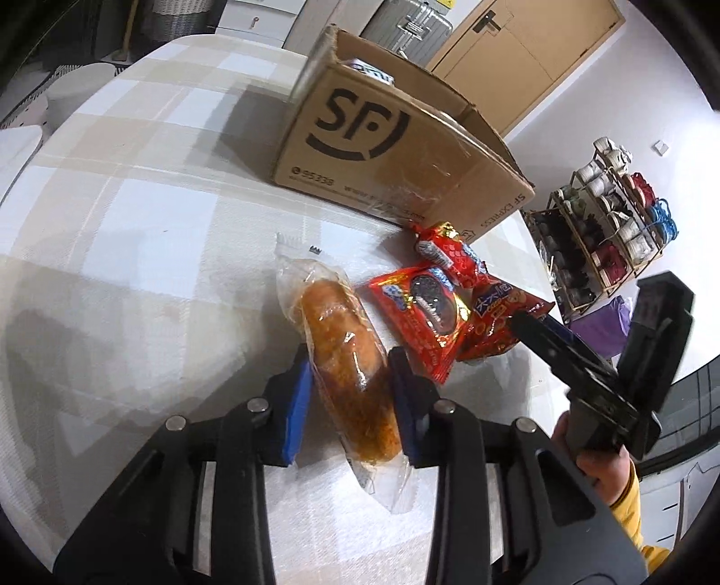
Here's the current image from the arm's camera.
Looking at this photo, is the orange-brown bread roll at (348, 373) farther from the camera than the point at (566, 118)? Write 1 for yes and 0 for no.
0
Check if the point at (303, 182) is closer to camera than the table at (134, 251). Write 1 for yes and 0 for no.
0
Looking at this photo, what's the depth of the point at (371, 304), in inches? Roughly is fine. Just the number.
7
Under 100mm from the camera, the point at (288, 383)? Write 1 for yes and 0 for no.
1
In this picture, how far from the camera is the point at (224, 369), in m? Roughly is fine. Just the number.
0.11
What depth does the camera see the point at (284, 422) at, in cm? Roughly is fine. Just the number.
7
